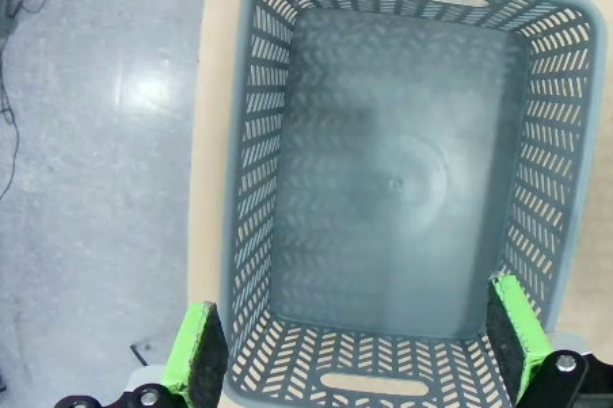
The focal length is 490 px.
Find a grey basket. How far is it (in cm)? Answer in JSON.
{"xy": [417, 105], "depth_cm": 40.1}
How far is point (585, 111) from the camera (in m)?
0.285
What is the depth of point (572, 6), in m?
0.274
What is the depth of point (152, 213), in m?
1.333
